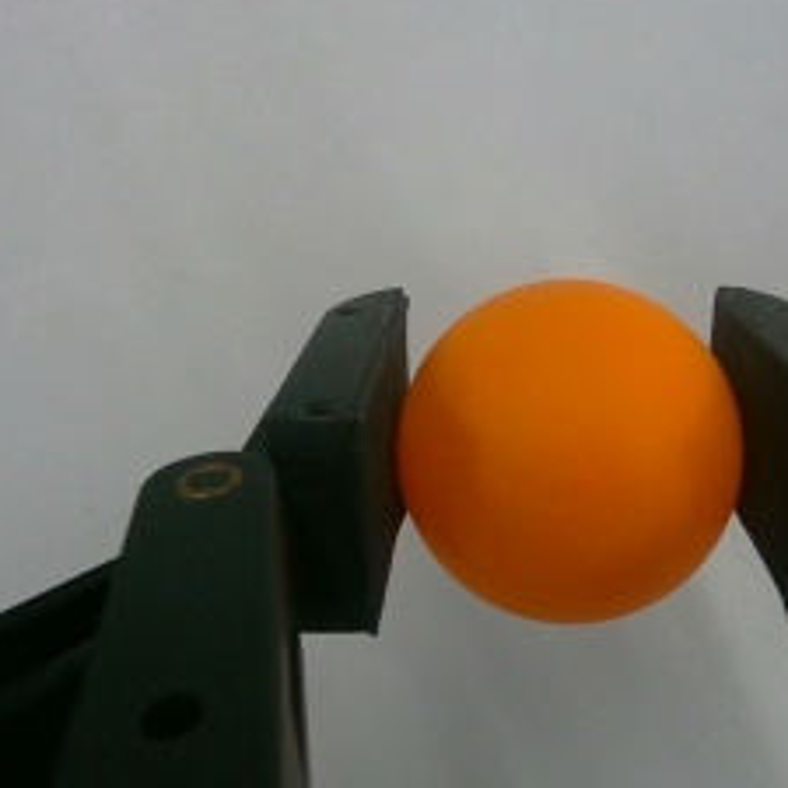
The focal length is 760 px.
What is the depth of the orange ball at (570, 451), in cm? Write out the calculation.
Real size: about 4.3 cm
Opposite edges: (570, 281), (570, 621)
Apparent size = 621 - 281 = 340 px
Distance = focal length * real size / apparent size = 760 * 4.3 / 340 = 9.6 cm
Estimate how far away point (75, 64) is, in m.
0.200
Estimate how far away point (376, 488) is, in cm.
8.5
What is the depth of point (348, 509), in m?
0.079
